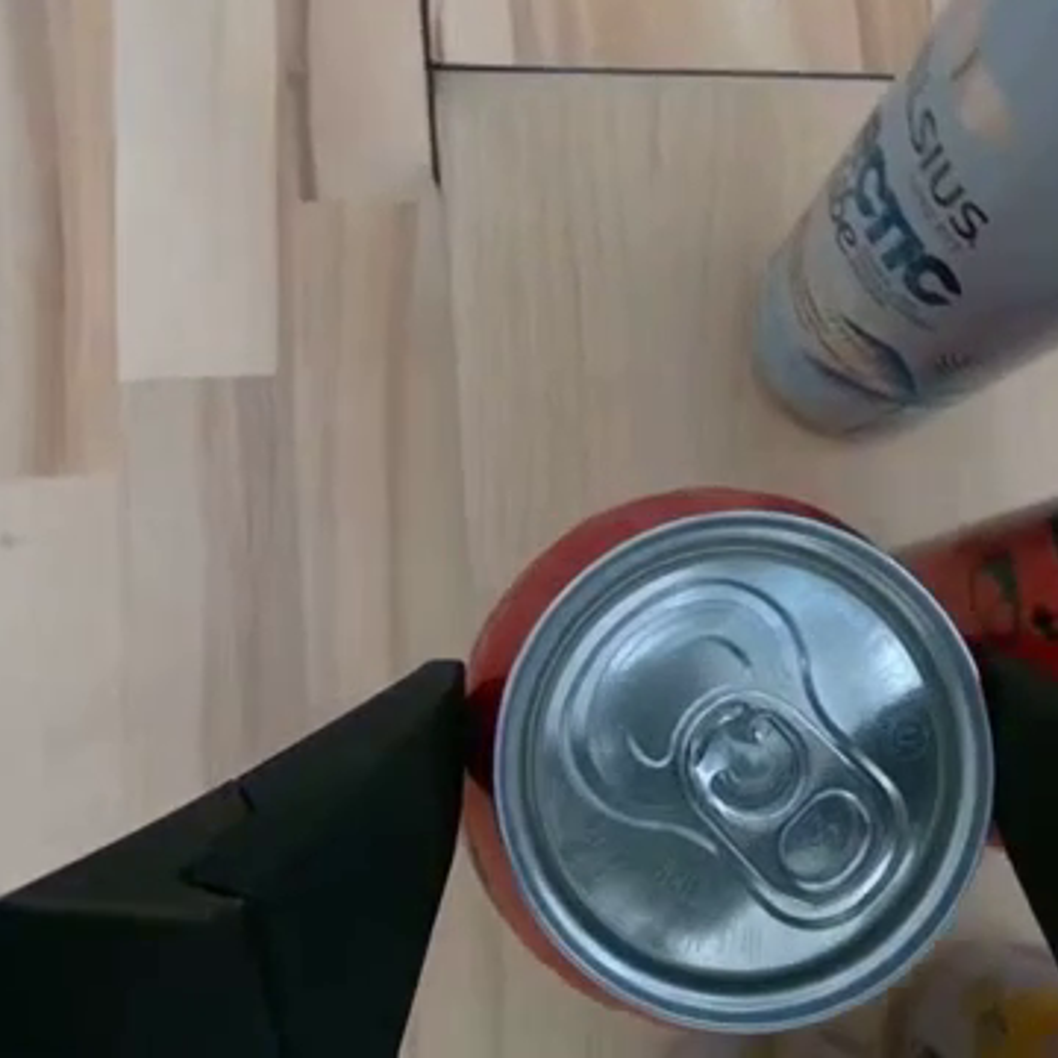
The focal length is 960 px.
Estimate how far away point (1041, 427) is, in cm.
25.3
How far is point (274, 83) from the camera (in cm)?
27.2
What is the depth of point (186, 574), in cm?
25.2
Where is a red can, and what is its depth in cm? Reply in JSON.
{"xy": [727, 762], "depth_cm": 10.1}
